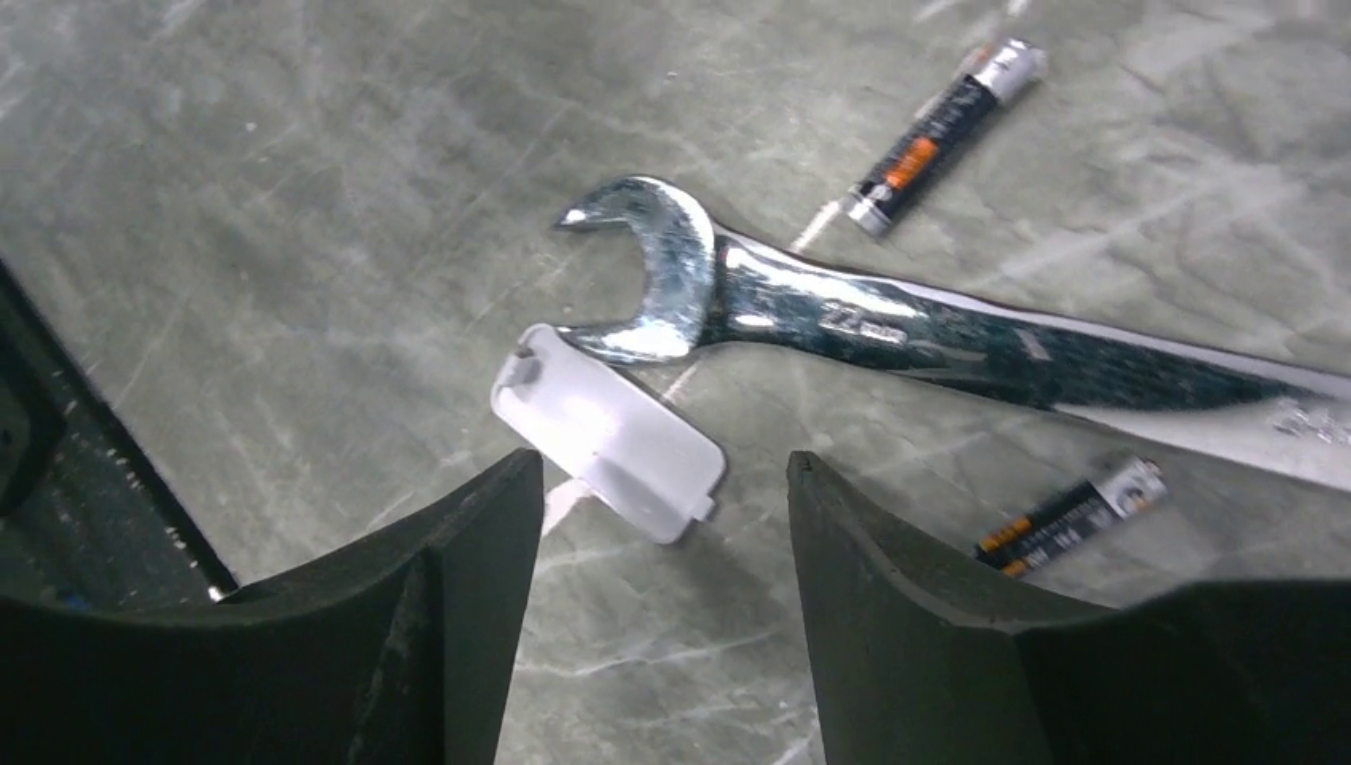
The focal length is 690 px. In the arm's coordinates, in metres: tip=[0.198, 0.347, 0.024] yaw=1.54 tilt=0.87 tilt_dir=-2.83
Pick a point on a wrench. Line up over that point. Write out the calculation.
Wrench: at (1249, 410)
Where the gripper would land: (686, 455)
Error right in the picture ≈ 0.108 m
Error up in the picture ≈ 0.014 m
Picture right, in the arm's axes = (cos(yaw), sin(yaw)) = (cos(1.54), sin(1.54)) = (0.031, 1.000)
Picture up, in the arm's axes = (-sin(yaw), cos(yaw)) = (-1.000, 0.031)
Move = error right × picture right + error up × picture up = 0.108 × (0.031, 1.000) + 0.014 × (-1.000, 0.031) = (-0.011, 0.108) m
Goal = tip + move = (0.198, 0.347) + (-0.011, 0.108) = (0.187, 0.455) m
Distance to move = √((-0.011)² + 0.108²) = 0.109 m
Lined up to begin with (within 0.02 m)? 0.109 ≥ 0.02, so no
